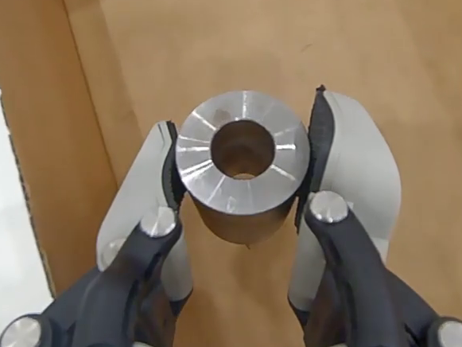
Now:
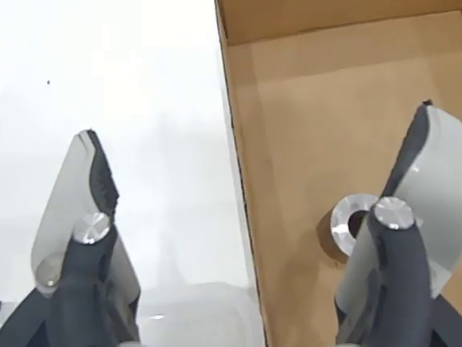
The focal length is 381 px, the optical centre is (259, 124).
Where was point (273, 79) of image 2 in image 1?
out of view
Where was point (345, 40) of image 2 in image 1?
out of view
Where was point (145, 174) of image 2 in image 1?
out of view
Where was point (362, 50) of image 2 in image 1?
out of view
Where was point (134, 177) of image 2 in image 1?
out of view
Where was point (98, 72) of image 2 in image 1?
out of view
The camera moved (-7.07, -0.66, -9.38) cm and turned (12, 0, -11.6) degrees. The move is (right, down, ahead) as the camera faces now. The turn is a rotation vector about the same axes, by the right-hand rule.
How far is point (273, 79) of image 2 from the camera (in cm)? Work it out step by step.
In image 1: out of view, so can't triangulate
Estimated depth ≈ 30.0 cm
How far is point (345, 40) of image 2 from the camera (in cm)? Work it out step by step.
In image 1: out of view, so can't triangulate
Estimated depth ≈ 30.9 cm
